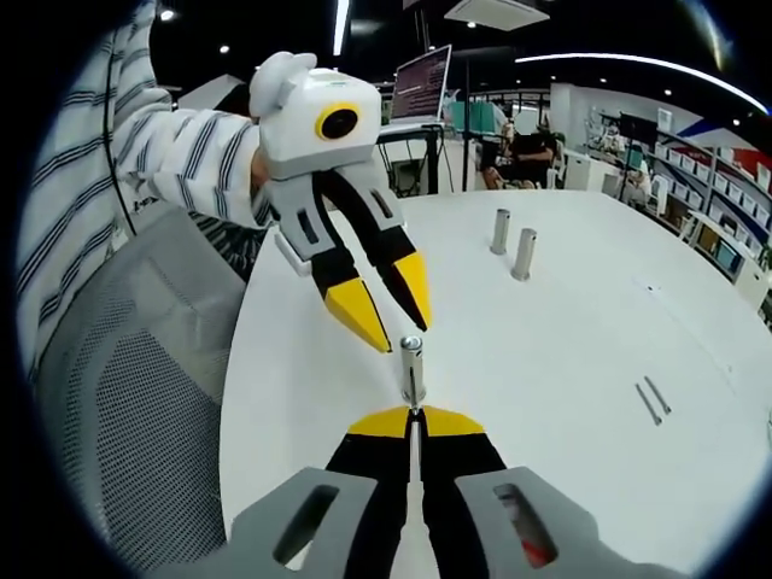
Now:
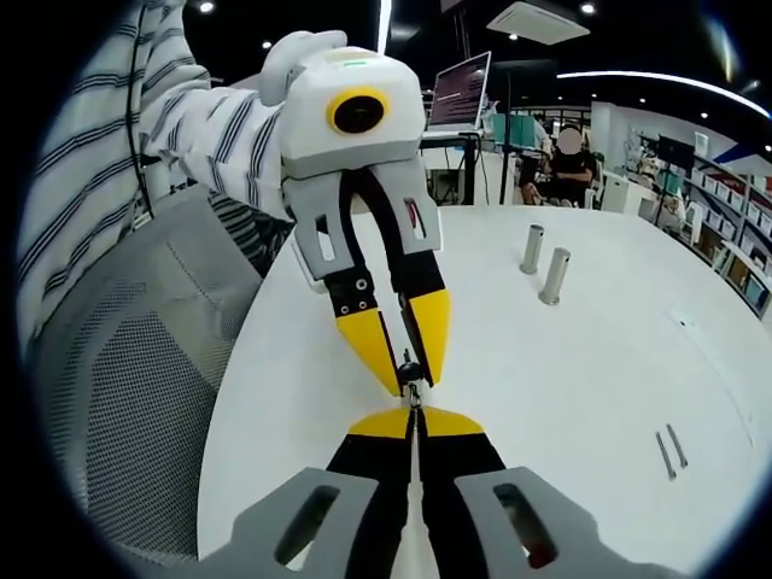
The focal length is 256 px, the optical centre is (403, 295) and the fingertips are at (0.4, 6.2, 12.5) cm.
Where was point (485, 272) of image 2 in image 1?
[457, 256]
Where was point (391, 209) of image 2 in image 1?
[360, 198]
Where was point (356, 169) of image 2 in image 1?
[326, 170]
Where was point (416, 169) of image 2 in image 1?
[376, 166]
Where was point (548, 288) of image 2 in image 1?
[518, 266]
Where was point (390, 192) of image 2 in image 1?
[357, 186]
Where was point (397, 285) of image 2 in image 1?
[374, 260]
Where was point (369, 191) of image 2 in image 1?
[337, 188]
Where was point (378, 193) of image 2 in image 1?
[346, 188]
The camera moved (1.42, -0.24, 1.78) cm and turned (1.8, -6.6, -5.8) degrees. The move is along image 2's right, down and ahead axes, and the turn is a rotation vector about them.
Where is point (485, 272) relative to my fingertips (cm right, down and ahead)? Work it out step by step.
Match in image 1: (457, 256)
Lens distortion: small
Without the rotation = (457, 256) rotated by (-1.8, 6.6, 5.8) degrees = (492, 270)
Disparity in x = 492 − 485 = 7 px, too small to triangulate
Depth ≈ 32.4 cm
Right of the camera ≈ 10.8 cm
Down from the camera ≈ -3.1 cm
Offset = (right, down, depth) − fingertips = (10.8, -3.1, 32.4) − (0.4, 6.2, 12.5) = (10.4, -9.3, 19.9) cm
Would the fingertips close on that exact spot? no
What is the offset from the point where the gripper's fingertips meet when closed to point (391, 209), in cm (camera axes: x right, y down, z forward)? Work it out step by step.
Match in image 1: (360, 198)
Lens distortion: small
Without the rotation = (360, 198) rotated by (-1.8, 6.6, 5.8) degrees = (399, 206)
Disparity in x = 399 − 391 = 8 px, too small to triangulate
Depth ≈ 13.1 cm
Right of the camera ≈ -0.6 cm
Down from the camera ≈ -4.6 cm
Offset = (right, down, depth) − fingertips = (-0.6, -4.6, 13.1) − (0.4, 6.2, 12.5) = (-1.0, -10.8, 0.6) cm
Would the fingertips close on that exact spot? no
